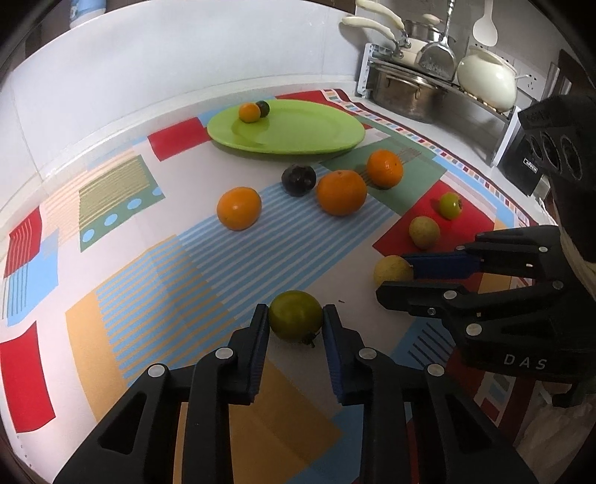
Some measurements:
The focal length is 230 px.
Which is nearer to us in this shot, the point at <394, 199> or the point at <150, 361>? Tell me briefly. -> Going with the point at <150, 361>.
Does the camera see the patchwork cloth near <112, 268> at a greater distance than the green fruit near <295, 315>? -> Yes
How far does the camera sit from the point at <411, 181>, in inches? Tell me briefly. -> 9.5 in from the camera.
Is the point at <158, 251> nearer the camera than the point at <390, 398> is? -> No
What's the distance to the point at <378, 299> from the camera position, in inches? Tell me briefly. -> Maybe 5.2 in.
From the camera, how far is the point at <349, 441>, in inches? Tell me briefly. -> Somewhere near 3.5 in.
